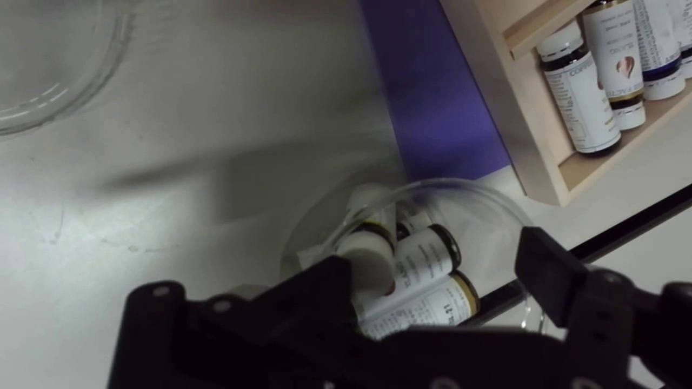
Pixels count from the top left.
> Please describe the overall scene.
A dark gripper extends over a pale surface, close to a transparent bowl that contains several small bottles with white labels. A light wooden container holding similar bottles stands at the upper right, beside a purple strip. Part of another transparent round vessel is visible at the upper left.
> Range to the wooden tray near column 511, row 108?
20.9 centimetres
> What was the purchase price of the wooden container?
The photo cannot show its price.
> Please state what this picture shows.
The picture shows a dark gripper above a clear bowl holding small labelled bottles, with more bottles in a wooden container nearby.
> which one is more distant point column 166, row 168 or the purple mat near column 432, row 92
the purple mat near column 432, row 92
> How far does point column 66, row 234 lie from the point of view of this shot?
17.2 centimetres
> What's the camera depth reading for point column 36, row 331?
17.6 centimetres
